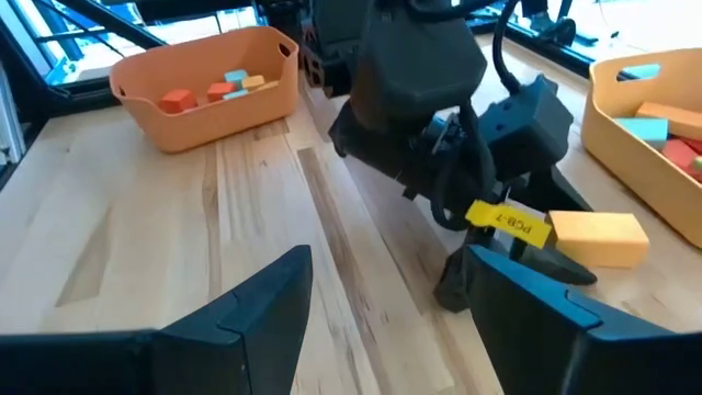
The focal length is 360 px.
(1) How far do you have to raise or lower the gripper, in its own frame, to point straight at the orange block seen at (179, 100)?
Solution: 1.5cm up
(2) Is the yellow bin seen at (669, 190) beyond where the jaws end up after a 7cm advance along their pointing direction?
Options: No | Yes
Solution: Yes
(3) gripper-frame offset to the teal block seen at (647, 127)?
Options: 26.4cm to the right, 0.1cm up, 24.2cm forward | 26.4cm to the left, 0.1cm up, 24.2cm forward
Solution: 26.4cm to the right, 0.1cm up, 24.2cm forward
(4) Based on this wrist cam shot, is the orange block seen at (179, 100) left of where the TCP is now?
Options: No | Yes
Solution: Yes
